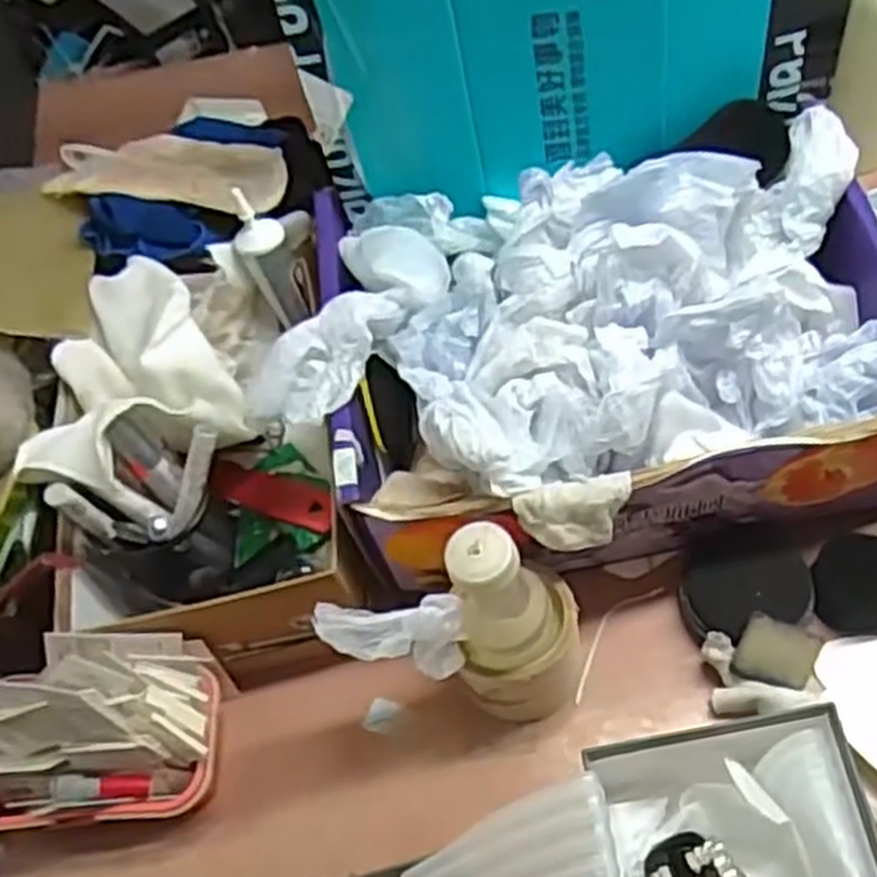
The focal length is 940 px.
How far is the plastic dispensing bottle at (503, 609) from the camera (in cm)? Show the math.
Endpoints: (497, 524), (524, 722)
Real span ≈ 12.7 cm
Span in the image = √((524 - 497)² + (722 - 524)²) = 200 px
Depth = focal length × real span / span in the image = 940 × 12.7 / 200 = 59.7 cm
